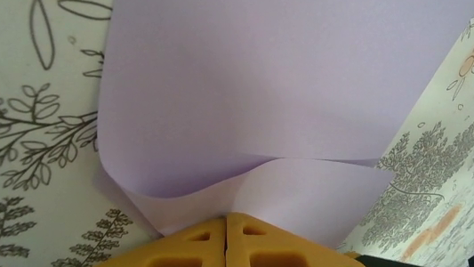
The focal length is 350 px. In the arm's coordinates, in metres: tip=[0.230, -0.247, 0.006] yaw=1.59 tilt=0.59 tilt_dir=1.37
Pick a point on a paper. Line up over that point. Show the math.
Paper: pixel (293, 21)
Spot straight below the gripper: (222, 228)
Offset right in the image: about 0.019 m
Offset up in the image: about 0.054 m
Image right, in the arm's axes = (cos(yaw), sin(yaw)) = (cos(1.59), sin(1.59)) = (-0.019, 1.000)
Image up, in the arm's axes = (-sin(yaw), cos(yaw)) = (-1.000, -0.019)
Move = offset right * image right + offset up * image up = 0.019 * (-0.019, 1.000) + 0.054 * (-1.000, -0.019) = (-0.054, 0.018) m
Goal = tip + move = (0.230, -0.247) + (-0.054, 0.018) = (0.176, -0.229) m
Distance to move = sqrt((-0.054)^2 + 0.018^2) = 0.057 m
Already lined up (within 0.02 m)? 0.057 >= 0.02, so no
